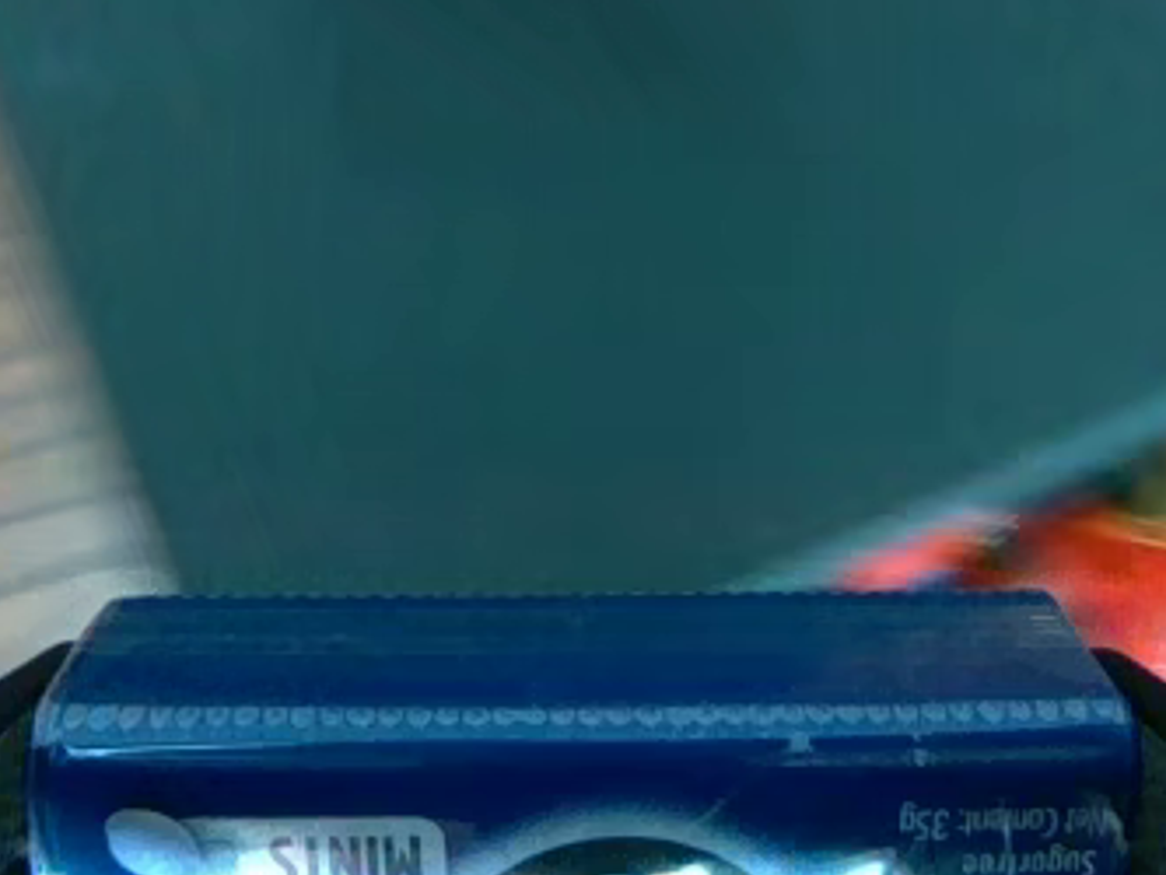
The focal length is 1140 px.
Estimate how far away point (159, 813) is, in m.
0.071
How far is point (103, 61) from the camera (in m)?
0.182
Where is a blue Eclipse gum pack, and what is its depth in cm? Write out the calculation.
Pixel: (737, 761)
Endpoints: (33, 764), (1136, 764)
Span in the image = 1136 − 33 = 1103 px
Physical span ≈ 7.1 cm
Distance = focal length × physical span ÷ span in the image = 1140 × 7.1 ÷ 1103 = 7.3 cm
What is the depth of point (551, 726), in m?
0.072
